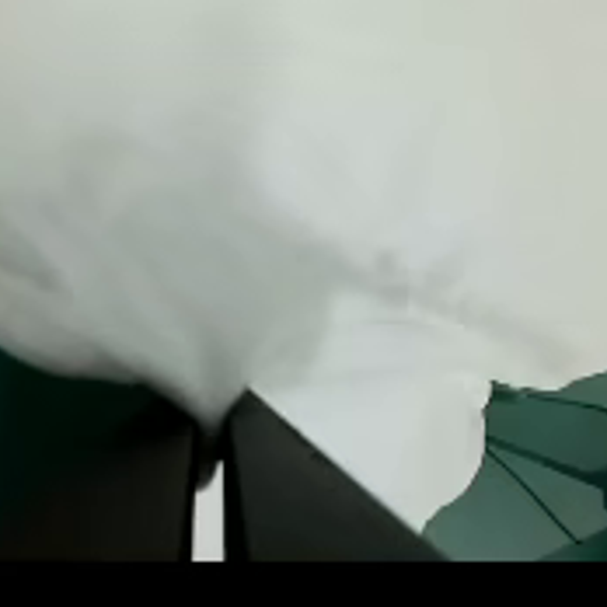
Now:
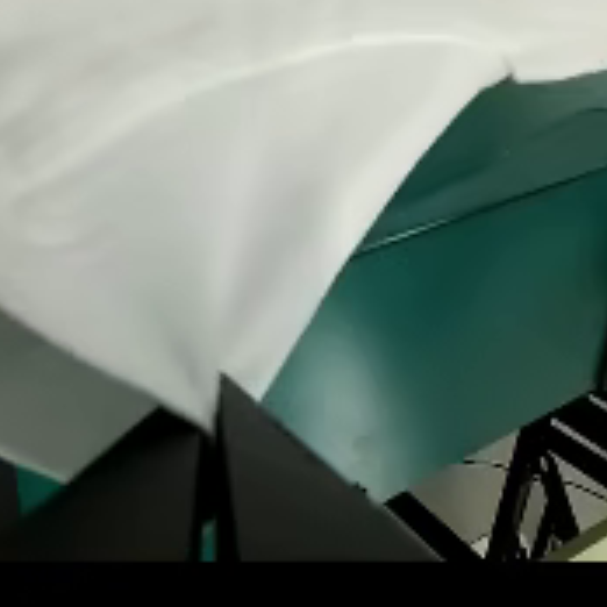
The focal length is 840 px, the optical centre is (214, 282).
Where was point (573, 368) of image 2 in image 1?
out of view
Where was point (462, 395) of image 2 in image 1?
out of view
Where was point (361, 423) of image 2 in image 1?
out of view
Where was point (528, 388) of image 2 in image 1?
out of view
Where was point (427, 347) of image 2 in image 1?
out of view
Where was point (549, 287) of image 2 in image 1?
out of view
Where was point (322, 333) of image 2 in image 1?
out of view
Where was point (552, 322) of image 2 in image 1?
out of view
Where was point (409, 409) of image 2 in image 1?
out of view
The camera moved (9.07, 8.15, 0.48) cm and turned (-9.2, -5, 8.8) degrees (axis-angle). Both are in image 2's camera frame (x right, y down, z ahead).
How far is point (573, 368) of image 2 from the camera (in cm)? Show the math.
Same point in image 1: out of view, so can't triangulate
Depth ~ 54.4 cm
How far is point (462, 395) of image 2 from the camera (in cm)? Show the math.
Same point in image 1: out of view, so can't triangulate
Depth ~ 48.9 cm
